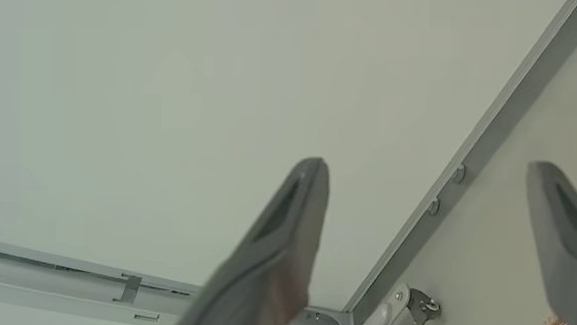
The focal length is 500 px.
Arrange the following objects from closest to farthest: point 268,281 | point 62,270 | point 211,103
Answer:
point 268,281
point 211,103
point 62,270

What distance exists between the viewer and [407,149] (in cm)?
85.6

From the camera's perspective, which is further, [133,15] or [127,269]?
[127,269]

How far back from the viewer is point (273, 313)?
0.086m

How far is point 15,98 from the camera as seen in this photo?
2.646 feet

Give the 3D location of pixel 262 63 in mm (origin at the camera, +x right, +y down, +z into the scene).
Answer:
(-34, -148, 774)

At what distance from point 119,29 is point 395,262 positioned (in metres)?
0.716

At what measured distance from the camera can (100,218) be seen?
3.157 ft

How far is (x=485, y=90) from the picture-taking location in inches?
30.74

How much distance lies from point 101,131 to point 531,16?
681 mm

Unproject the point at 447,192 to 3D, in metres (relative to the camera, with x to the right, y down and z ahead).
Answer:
(0.330, 0.061, 1.004)

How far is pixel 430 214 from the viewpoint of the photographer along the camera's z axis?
103.0cm

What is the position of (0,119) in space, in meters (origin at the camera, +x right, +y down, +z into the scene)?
(-0.405, -0.062, 0.826)

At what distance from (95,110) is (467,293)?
664 millimetres

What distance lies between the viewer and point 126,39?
75.5 cm

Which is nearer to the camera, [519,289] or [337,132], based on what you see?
[519,289]

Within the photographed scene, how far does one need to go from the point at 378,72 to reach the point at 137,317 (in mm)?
590

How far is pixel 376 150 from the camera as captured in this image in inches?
33.90

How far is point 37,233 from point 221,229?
0.308 metres

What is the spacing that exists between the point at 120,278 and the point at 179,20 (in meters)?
0.548

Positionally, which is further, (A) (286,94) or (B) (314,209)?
(A) (286,94)

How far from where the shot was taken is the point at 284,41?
750 mm

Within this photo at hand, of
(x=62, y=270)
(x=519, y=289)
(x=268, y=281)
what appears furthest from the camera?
(x=62, y=270)
